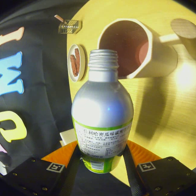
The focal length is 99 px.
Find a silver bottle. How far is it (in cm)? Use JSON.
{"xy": [102, 110], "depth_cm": 7.6}
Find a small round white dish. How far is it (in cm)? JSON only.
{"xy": [76, 62], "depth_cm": 41.9}
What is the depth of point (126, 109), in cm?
8.3
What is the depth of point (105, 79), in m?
0.08
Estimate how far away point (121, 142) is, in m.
0.10
